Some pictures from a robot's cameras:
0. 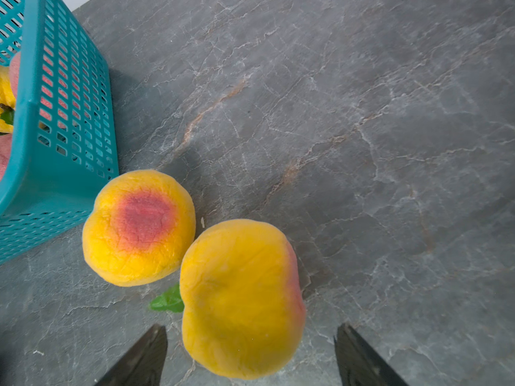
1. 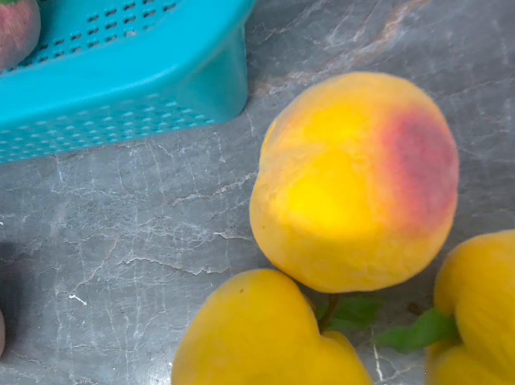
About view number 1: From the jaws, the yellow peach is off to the right as seen in the photo.
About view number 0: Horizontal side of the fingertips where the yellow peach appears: left
